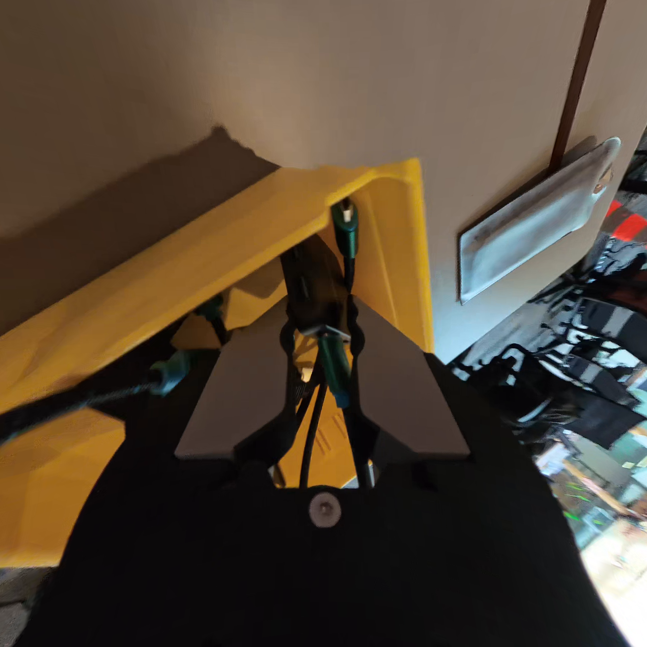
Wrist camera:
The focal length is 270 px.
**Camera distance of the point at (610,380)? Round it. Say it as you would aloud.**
two hundred fifty-nine centimetres

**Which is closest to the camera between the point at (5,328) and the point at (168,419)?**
the point at (168,419)

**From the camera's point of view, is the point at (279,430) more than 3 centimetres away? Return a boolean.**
true

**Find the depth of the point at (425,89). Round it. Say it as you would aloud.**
eighteen centimetres

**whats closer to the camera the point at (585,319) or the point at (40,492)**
the point at (40,492)

